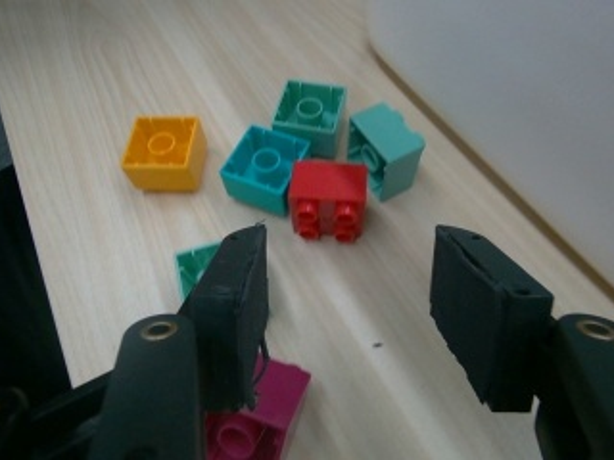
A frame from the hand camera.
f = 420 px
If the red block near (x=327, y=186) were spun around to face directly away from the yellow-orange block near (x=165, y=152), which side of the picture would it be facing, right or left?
right
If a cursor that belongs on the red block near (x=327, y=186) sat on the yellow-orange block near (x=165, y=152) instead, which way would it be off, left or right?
left
